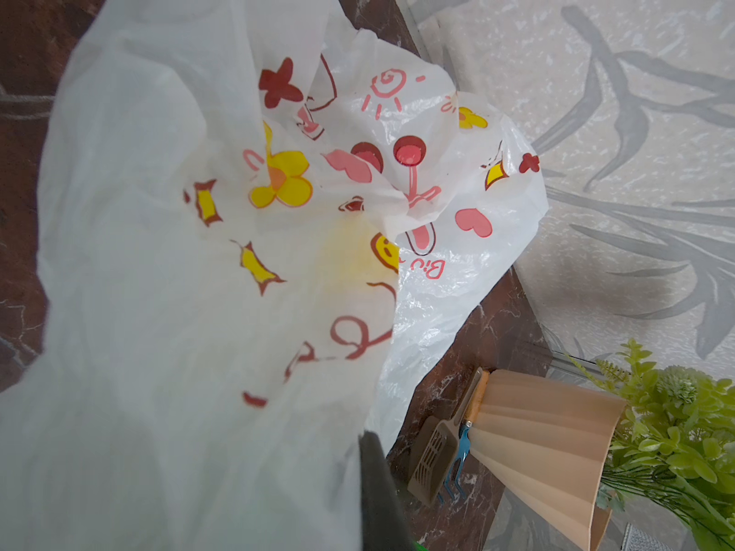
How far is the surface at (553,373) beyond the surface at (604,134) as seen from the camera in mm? 454
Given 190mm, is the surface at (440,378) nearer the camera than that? no
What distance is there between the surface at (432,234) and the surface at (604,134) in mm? 280
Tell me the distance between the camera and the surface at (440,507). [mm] 511
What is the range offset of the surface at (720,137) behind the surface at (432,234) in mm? 80
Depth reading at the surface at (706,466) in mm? 316
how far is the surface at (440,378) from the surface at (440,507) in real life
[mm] 223
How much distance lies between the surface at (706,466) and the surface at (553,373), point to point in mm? 512
